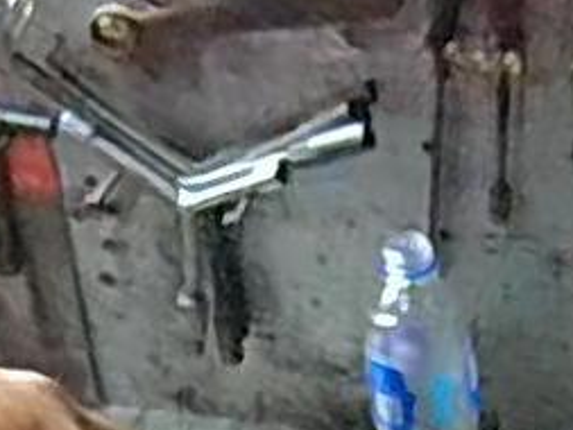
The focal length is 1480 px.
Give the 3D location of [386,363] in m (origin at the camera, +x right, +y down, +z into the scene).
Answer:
(0.058, 0.087, 0.870)

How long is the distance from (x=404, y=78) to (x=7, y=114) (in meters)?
0.270

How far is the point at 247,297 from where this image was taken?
97.6cm

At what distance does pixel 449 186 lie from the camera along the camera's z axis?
0.889 m

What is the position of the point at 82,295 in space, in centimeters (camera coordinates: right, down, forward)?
(-14.2, 5.6, 102.4)

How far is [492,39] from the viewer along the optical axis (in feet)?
2.659

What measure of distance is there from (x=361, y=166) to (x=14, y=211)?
0.250m

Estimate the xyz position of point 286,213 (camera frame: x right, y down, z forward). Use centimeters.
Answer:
(0.0, -0.1, 94.4)

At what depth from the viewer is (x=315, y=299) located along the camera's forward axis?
981mm

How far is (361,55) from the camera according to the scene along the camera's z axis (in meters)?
0.863

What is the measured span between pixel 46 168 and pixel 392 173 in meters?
0.238

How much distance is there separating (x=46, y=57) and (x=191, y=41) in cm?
9.8

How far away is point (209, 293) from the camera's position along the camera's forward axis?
0.931 meters

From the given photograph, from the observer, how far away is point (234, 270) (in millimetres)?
970

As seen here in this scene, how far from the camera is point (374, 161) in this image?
2.974ft

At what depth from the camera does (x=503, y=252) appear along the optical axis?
3.009ft
